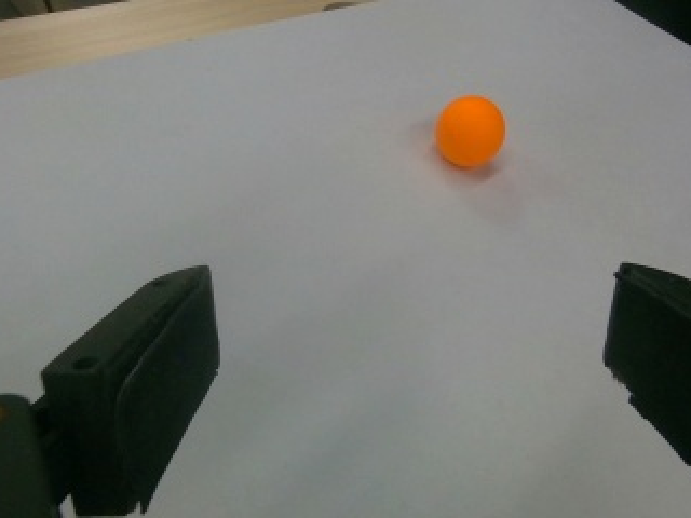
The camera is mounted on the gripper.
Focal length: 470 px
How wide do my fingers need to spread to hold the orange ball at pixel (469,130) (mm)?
38mm
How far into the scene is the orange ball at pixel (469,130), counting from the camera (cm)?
25.8cm
